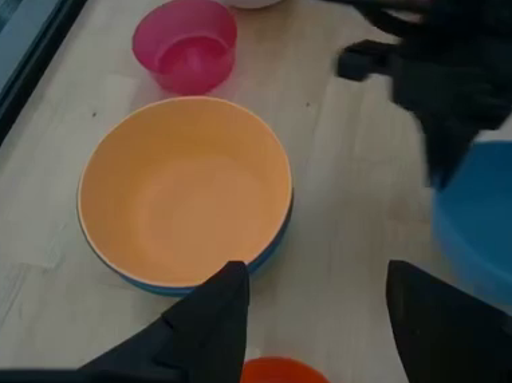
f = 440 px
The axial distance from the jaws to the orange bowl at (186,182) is 0.286 m.
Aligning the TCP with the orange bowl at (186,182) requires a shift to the left.
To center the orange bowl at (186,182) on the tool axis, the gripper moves 0.099 m to the left and 0.059 m down.
